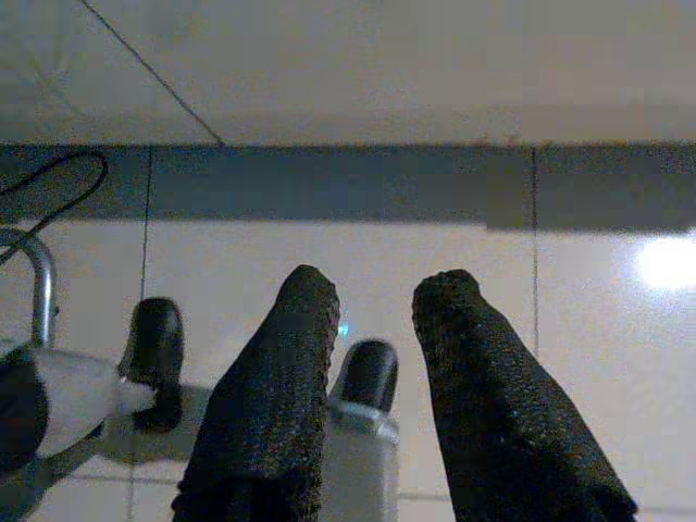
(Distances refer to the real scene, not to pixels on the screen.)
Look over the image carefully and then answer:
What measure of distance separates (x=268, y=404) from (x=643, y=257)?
2.201 ft

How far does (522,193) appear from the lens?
607mm

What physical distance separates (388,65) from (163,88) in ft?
0.71

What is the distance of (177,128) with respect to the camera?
1.705 feet

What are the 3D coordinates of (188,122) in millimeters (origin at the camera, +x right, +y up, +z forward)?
(-184, 153, 502)

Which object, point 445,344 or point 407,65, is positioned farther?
point 407,65

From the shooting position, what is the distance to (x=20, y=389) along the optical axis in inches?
12.41

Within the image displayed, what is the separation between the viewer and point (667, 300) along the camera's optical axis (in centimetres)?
58.0

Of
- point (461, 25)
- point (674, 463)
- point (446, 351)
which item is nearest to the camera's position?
point (446, 351)

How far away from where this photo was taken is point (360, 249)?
61.7 cm

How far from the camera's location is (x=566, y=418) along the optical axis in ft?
0.20

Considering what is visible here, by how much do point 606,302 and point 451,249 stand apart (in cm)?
21.8

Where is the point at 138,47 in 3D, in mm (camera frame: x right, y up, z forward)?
(-167, 166, 346)

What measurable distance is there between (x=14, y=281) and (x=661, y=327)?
0.91 m

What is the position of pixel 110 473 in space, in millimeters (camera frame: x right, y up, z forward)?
(-331, -306, 604)

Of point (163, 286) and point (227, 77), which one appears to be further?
point (163, 286)

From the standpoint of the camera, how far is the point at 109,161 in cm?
64.8

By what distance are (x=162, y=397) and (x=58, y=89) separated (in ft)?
1.26

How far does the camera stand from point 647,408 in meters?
0.57

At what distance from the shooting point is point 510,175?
2.003 ft

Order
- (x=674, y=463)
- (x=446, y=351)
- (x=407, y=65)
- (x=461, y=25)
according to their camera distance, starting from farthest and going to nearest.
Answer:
(x=674, y=463) → (x=407, y=65) → (x=461, y=25) → (x=446, y=351)

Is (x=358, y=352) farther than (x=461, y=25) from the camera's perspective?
Yes

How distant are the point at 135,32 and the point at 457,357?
14.24 inches
